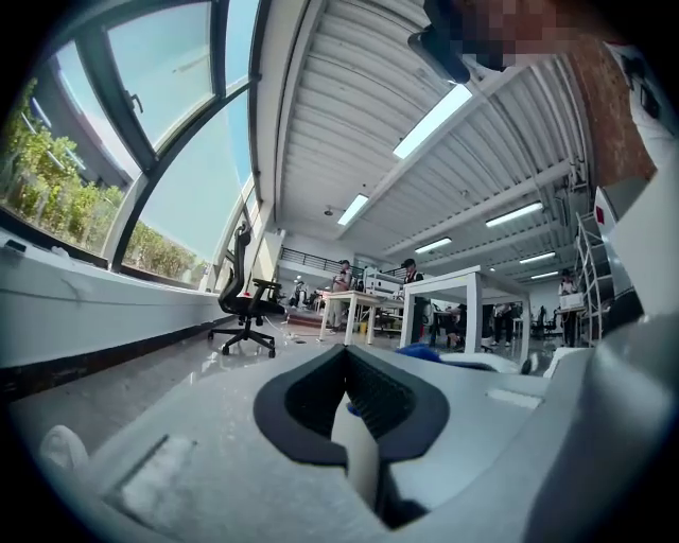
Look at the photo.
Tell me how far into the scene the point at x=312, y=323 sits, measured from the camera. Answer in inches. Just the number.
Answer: 154.8
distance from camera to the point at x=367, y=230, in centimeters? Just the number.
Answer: 451.4
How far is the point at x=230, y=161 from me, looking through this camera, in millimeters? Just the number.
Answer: 1548
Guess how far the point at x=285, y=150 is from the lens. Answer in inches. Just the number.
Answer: 86.7
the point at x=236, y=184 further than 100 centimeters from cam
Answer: Yes.
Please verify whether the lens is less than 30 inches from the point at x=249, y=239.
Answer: No.
